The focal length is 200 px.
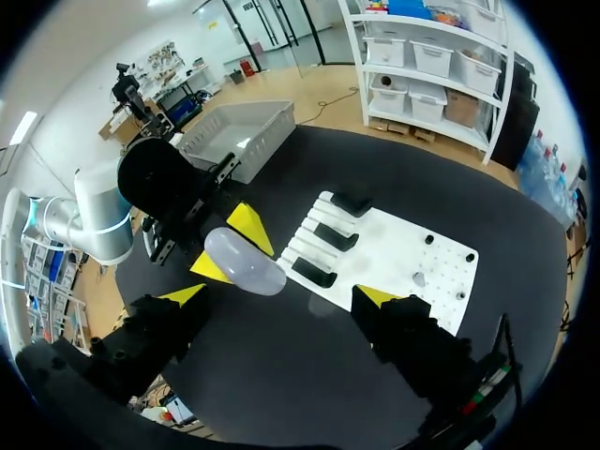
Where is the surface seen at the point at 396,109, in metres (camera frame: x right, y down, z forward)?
(0.859, -0.873, 1.230)

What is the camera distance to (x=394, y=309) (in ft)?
0.219

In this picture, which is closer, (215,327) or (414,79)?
(215,327)

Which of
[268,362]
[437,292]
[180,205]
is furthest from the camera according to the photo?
[268,362]

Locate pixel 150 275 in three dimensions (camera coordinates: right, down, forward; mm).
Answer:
(-332, 136, 381)

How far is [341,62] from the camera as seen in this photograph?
2.472 meters

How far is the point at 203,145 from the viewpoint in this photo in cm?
59.4

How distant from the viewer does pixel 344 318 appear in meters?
0.235

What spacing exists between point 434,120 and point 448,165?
1296 mm

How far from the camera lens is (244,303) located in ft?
0.947

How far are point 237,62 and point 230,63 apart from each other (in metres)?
0.231

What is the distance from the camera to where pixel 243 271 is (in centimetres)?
10.6

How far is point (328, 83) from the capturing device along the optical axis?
2.172 meters

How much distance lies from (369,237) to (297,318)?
0.157 metres

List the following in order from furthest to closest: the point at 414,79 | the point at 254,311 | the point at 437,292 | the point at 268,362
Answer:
the point at 414,79 > the point at 254,311 > the point at 268,362 > the point at 437,292

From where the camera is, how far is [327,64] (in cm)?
263.9

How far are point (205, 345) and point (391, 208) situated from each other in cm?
38.6

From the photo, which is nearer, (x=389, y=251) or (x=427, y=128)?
(x=389, y=251)

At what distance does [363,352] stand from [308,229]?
0.674 feet

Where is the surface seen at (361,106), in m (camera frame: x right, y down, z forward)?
(0.755, -1.159, 1.707)

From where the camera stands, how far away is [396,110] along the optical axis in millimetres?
1240

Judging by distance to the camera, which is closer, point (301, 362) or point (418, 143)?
point (301, 362)

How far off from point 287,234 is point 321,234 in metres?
0.069
